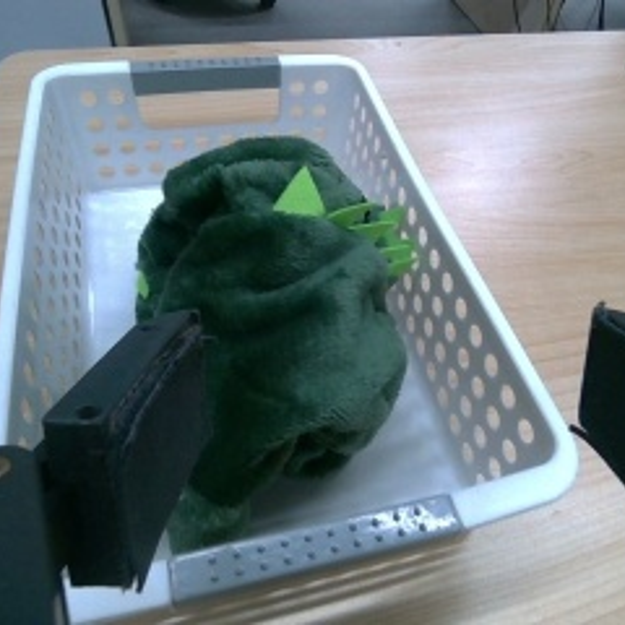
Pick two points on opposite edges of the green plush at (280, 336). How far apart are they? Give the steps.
Real size ≈ 12.5 cm
Endpoints: (251, 139), (301, 474)
Size in pixels = √((301 − 251)² + (474 − 139)²) = 339 px
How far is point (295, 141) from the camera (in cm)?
21.4
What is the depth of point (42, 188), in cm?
24.7
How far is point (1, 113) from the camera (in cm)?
38.0
